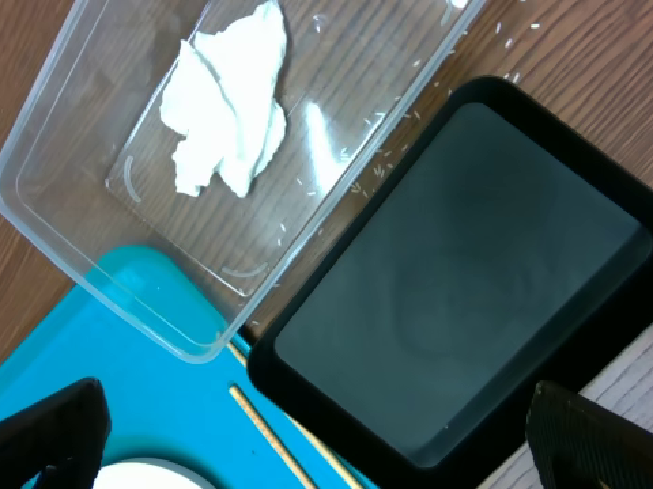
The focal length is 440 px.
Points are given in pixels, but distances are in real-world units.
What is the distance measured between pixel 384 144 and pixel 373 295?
0.114 metres

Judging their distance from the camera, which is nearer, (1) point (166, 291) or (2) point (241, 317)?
(2) point (241, 317)

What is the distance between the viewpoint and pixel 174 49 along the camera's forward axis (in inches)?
13.12

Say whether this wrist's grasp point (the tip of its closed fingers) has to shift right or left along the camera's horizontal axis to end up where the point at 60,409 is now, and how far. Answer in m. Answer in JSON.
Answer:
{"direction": "left", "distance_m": 0.045}

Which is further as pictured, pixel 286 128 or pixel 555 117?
pixel 286 128

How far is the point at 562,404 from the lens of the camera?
0.274 ft

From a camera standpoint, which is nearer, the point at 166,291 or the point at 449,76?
the point at 449,76

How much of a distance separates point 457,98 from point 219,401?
0.308m

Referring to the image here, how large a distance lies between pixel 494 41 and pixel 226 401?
349mm

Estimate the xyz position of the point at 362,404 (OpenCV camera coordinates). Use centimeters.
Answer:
(2.9, 12.9, 35.6)

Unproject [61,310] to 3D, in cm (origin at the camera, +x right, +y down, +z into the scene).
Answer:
(-23.9, 6.0, 39.1)

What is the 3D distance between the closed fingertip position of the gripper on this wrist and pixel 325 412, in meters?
0.282

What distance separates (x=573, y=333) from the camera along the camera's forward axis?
0.322m

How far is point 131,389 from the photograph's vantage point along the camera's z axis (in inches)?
15.50

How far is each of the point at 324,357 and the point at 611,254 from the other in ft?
0.727

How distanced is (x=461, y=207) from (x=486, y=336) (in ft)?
0.325

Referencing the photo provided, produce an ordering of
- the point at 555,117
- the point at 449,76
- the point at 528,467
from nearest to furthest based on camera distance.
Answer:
the point at 555,117, the point at 449,76, the point at 528,467

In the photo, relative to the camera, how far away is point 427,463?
0.356 metres

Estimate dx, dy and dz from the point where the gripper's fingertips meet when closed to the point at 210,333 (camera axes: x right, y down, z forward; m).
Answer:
(-0.084, 0.032, 0.233)

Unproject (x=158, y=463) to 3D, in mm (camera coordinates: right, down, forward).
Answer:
(-151, 197, 390)

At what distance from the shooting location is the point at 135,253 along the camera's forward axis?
14.19 inches

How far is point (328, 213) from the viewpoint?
33.4cm

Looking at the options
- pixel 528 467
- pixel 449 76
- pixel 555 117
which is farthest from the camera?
pixel 528 467

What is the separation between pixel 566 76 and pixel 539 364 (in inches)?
8.06

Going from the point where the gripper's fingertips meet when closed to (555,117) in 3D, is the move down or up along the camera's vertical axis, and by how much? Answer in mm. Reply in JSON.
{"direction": "up", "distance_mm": 114}

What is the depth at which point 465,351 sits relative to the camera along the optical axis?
1.104ft

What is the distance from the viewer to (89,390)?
8.7 cm
